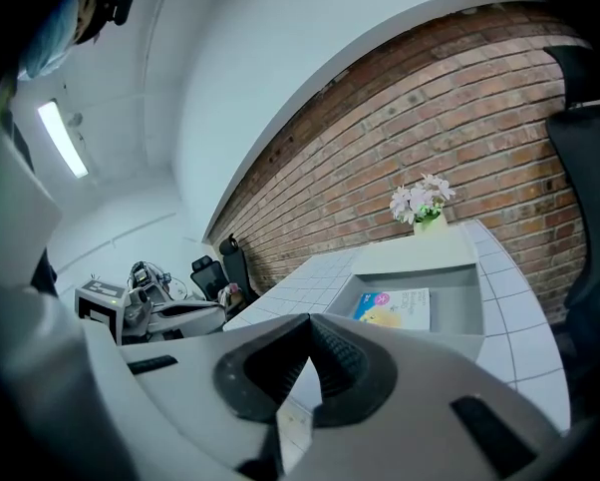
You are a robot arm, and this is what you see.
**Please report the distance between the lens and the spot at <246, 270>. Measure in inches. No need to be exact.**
Roughly 51in.

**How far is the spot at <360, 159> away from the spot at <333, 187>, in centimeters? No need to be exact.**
Roughly 17cm.

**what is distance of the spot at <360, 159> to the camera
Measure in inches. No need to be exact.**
Roughly 21in.

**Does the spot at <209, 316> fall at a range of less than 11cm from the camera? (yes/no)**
No.

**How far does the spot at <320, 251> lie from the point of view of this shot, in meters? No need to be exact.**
Roughly 0.87m.

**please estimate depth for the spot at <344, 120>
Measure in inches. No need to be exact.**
Roughly 20in.

